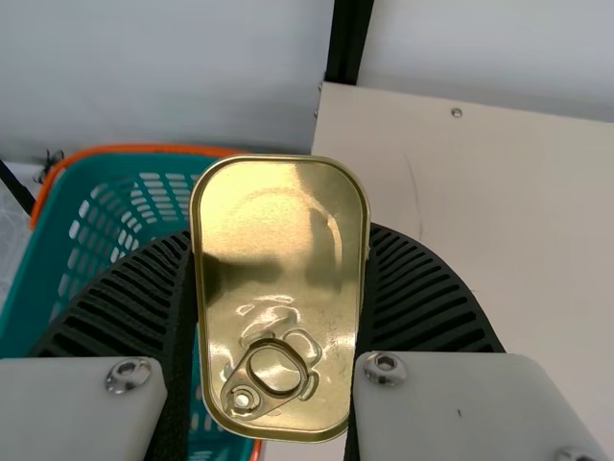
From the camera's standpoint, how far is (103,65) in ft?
1.827

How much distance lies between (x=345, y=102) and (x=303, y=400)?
0.405m

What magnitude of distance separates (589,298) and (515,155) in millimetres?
176

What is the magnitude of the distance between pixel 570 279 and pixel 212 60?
51.7cm

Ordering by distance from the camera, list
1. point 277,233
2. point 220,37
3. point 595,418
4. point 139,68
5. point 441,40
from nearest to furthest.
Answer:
point 277,233 < point 595,418 < point 441,40 < point 220,37 < point 139,68

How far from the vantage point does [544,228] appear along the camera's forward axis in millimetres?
407

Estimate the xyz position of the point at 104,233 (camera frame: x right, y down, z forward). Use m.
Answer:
(-0.280, 0.013, 0.512)

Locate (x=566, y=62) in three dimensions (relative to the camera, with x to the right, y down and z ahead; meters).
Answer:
(0.319, -0.198, 0.455)

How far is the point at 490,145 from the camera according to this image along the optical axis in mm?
449

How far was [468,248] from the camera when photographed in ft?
1.289

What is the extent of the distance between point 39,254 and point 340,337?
41.5 centimetres

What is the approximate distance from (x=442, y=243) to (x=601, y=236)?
0.181 meters

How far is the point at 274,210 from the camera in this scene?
0.113m

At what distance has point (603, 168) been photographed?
1.459 feet

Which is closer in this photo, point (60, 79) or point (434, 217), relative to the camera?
point (434, 217)

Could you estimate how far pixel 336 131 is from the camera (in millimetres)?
446

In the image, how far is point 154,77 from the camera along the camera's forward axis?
567 mm

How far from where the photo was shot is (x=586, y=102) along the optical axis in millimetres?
503

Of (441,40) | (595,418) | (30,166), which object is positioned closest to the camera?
(595,418)

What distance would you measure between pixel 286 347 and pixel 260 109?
54.3 centimetres

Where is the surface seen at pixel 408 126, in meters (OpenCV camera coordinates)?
(0.123, -0.119, 0.454)

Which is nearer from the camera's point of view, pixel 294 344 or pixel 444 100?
pixel 294 344

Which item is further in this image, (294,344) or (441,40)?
(441,40)
